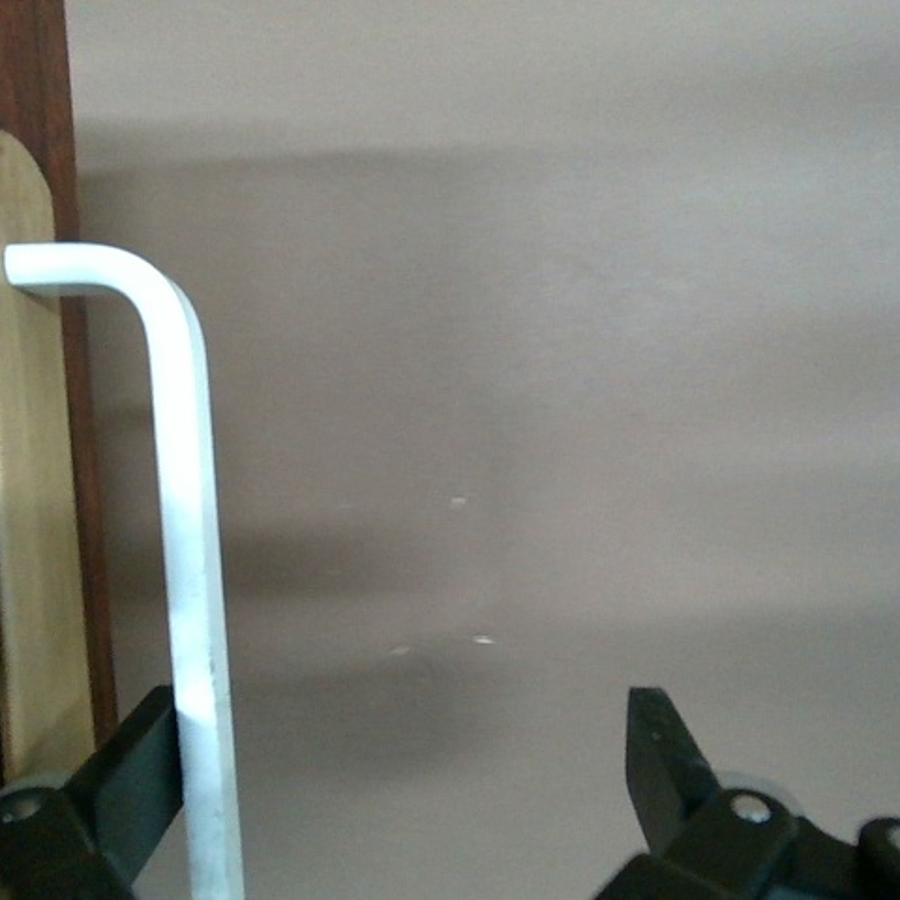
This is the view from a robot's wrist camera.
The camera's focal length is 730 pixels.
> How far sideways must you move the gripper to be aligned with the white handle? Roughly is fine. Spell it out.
Seven centimetres to the left
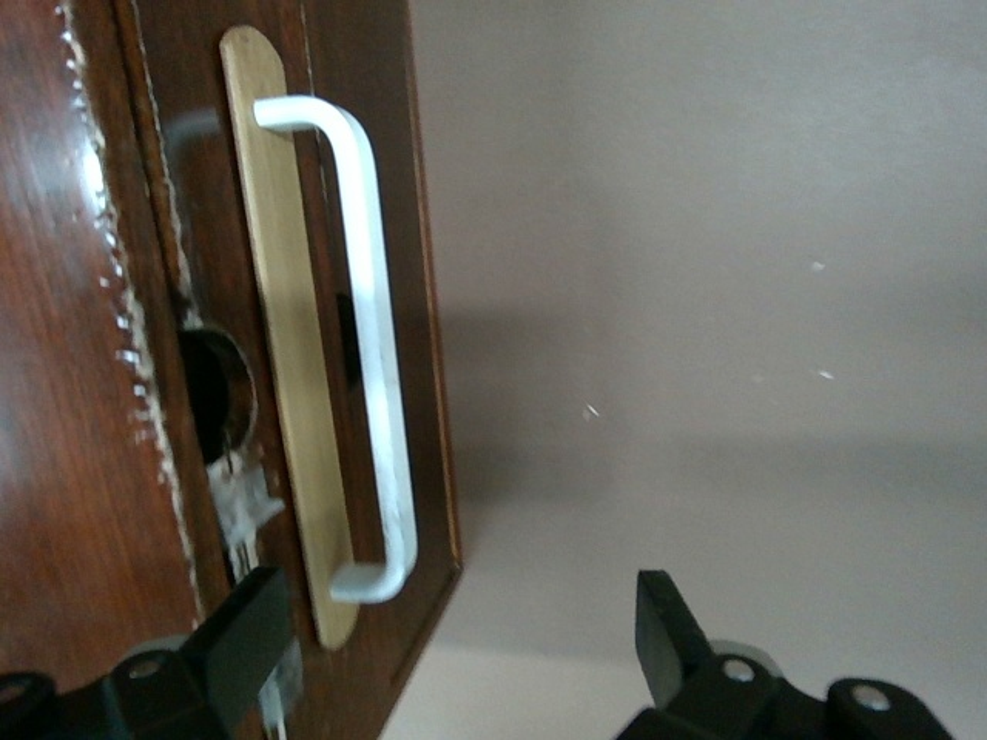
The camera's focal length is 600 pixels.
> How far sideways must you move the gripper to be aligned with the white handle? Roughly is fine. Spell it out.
Four centimetres to the left
